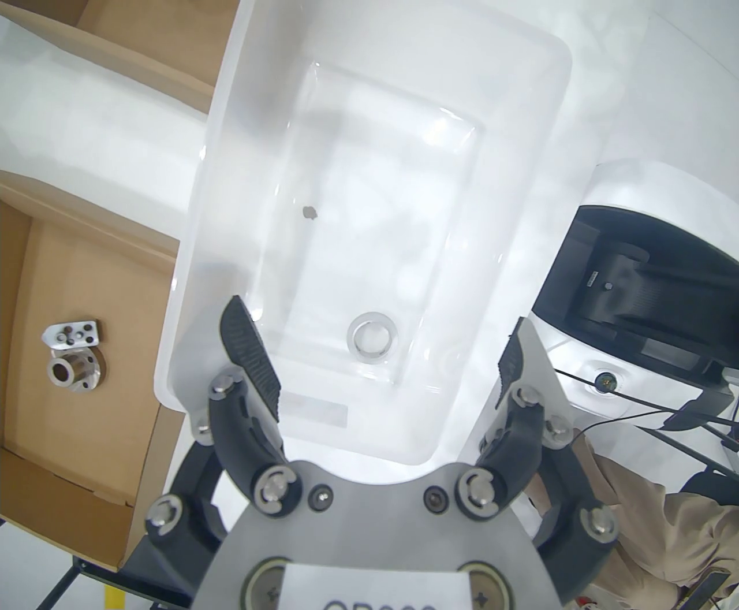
**Does the camera see the surface at (603, 334) at a greater distance than the surface at (515, 241)? Reply YES or NO.**
YES

**quick q: the surface at (172, 295) farther from cam than the surface at (462, 82)? Reply YES or NO.**
NO

**the depth at the surface at (356, 105) in centimeters? Round it. Just the number.**
24

**The surface at (326, 337) — depth in centimeters? Round it. Just the number.**
28

**Tell me how far into the scene the surface at (469, 118) sits, measured from the camera. Measure in centimeters. Round it. Just the number.**
24

**Distance between the surface at (462, 82) and the surface at (603, 334) please
Measure in centimeters. Round it. Just the number.**
62

